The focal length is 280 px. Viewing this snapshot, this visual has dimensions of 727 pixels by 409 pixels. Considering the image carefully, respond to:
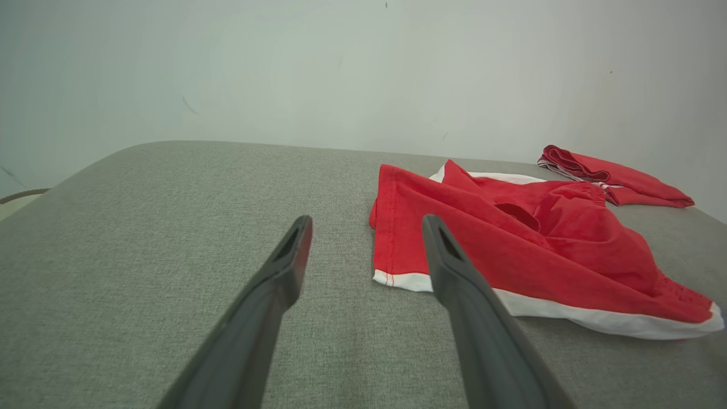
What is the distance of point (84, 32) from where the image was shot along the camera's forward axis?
458 millimetres

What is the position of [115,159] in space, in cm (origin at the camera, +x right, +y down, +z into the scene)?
(-33.7, -7.6, 36.5)

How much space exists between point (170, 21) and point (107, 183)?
1.171ft

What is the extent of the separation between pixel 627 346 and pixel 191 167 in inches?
18.15

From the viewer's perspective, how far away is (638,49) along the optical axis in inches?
22.19

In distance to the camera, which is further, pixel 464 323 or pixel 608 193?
pixel 608 193

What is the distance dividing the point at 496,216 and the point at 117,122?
705 millimetres

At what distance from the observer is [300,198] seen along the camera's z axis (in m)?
0.29

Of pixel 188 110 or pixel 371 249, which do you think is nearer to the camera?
pixel 371 249

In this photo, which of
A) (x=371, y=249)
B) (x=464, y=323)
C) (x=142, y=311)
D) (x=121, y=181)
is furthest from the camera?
(x=121, y=181)

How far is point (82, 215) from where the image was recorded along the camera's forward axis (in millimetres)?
246

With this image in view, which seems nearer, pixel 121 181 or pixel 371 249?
pixel 371 249

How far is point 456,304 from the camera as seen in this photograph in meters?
0.08

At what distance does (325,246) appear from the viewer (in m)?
0.24

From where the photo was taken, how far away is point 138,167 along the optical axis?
1.094 ft

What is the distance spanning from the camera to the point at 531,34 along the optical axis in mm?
537

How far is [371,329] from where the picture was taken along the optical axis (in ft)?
0.61

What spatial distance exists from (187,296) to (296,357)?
89mm

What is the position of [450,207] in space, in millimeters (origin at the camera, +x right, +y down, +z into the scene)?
(74, -7, 226)

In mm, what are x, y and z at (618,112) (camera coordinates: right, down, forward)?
(624, -249, 633)

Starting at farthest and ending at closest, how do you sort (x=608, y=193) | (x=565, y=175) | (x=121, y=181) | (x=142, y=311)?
1. (x=565, y=175)
2. (x=608, y=193)
3. (x=121, y=181)
4. (x=142, y=311)

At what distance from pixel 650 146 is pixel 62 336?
1.12 m

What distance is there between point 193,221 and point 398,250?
0.608 ft
